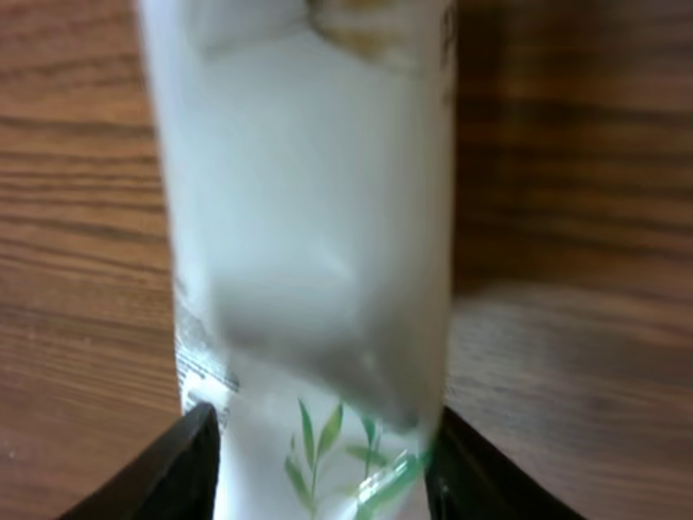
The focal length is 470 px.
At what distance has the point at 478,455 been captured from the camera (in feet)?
0.234

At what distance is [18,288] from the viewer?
0.157 metres

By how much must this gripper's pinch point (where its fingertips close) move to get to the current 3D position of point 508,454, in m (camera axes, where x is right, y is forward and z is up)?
(0.050, 0.035, -0.018)

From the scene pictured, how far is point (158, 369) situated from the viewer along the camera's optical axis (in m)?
0.155

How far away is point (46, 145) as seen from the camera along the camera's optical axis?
12.7 centimetres

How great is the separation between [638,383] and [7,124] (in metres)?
0.178

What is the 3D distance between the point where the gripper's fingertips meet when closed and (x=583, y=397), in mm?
67

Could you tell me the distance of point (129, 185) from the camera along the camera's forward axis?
125 mm

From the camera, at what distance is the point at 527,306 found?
110 mm

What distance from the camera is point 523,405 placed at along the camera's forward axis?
0.122 metres

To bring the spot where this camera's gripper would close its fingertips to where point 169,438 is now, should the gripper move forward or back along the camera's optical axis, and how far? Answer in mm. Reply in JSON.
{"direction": "back", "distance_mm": 20}

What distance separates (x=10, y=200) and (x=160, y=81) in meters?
0.073

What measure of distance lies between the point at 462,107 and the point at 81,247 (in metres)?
0.118

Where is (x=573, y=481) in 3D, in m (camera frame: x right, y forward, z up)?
(0.060, 0.128, -0.059)

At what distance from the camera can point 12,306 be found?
16.2 cm

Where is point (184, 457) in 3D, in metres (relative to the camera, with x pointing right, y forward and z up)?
(-0.026, 0.072, -0.031)

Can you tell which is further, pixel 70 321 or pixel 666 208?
pixel 70 321

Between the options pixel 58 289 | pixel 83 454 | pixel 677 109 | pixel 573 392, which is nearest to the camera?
pixel 677 109

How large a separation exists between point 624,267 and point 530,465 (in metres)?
0.062

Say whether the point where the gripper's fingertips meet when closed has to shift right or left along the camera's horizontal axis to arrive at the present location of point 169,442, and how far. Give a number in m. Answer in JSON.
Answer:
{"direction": "left", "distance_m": 0.023}

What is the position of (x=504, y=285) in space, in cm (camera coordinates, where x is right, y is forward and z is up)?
(3.6, 10.9, -0.6)

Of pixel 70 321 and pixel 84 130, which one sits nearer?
pixel 84 130

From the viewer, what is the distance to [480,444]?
75 millimetres

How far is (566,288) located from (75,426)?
188 mm

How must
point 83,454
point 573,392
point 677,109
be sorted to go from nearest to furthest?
1. point 677,109
2. point 573,392
3. point 83,454

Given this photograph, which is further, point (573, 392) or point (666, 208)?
point (573, 392)
